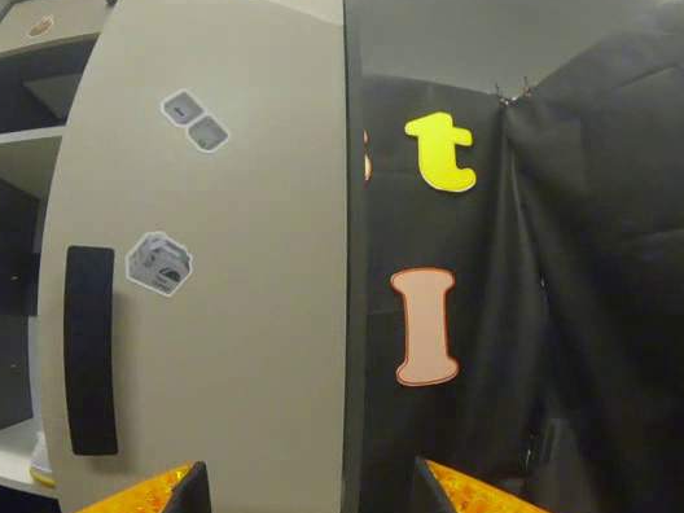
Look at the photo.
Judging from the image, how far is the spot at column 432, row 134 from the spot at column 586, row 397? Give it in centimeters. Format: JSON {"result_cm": 89.3}
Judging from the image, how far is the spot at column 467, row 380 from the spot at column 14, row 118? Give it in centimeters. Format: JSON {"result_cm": 117.3}
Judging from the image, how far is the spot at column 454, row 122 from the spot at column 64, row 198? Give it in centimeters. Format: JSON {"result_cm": 109.8}
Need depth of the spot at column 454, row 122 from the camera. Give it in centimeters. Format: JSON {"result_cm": 115.5}
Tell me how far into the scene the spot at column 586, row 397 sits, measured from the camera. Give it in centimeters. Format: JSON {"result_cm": 81.7}
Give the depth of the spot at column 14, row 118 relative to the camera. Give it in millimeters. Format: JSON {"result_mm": 449}
